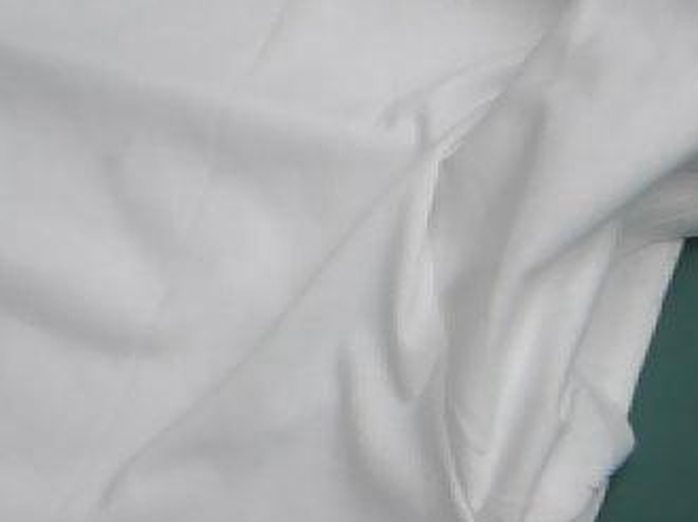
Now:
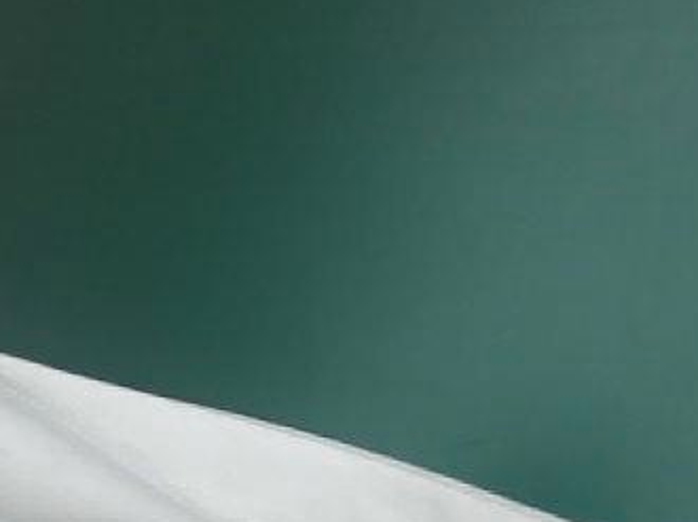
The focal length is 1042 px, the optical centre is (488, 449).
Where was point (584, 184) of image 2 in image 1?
out of view
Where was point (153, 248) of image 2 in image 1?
out of view
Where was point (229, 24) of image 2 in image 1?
out of view
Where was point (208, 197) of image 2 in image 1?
out of view
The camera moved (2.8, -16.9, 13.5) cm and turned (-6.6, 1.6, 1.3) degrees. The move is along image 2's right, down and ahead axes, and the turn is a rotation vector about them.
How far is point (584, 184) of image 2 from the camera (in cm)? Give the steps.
Match in image 1: out of view, so can't triangulate
Estimated depth ~ 20.4 cm
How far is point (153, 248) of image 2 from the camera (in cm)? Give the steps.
Match in image 1: out of view, so can't triangulate
Estimated depth ~ 20.6 cm
